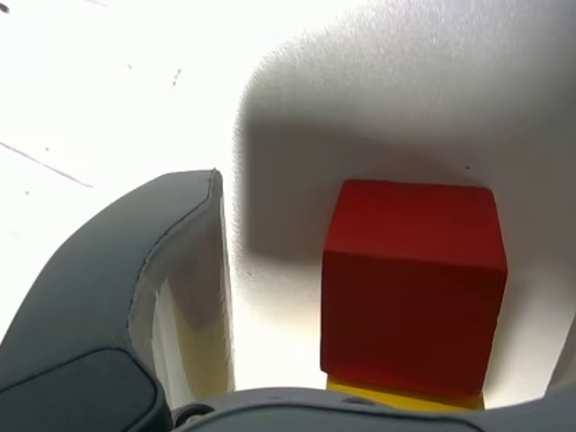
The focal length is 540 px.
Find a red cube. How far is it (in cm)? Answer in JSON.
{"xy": [413, 287], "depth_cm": 12.4}
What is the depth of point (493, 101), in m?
0.14
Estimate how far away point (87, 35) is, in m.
0.16
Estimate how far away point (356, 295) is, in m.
0.13
